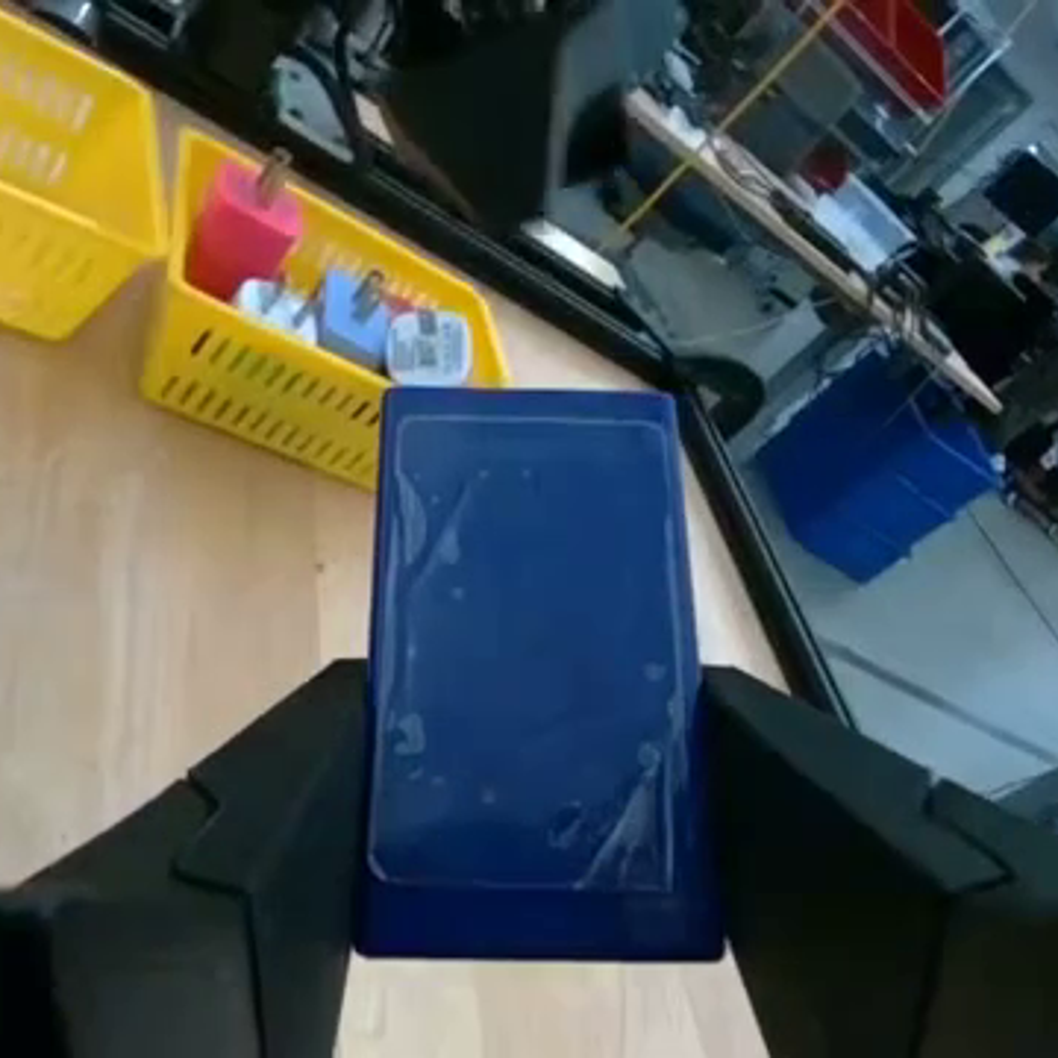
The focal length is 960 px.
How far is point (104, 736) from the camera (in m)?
0.247
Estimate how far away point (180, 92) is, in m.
0.499
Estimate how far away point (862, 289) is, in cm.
238.4
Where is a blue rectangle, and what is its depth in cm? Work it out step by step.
Position in the image: (533, 674)
Edge pixels: (539, 960), (553, 393)
Size in pixels = √((553 - 539)² + (960 - 393)²) = 567 px
True size ≈ 5.8 cm
Distance = focal length × true size / size in pixels = 960 × 5.8 / 567 = 9.8 cm
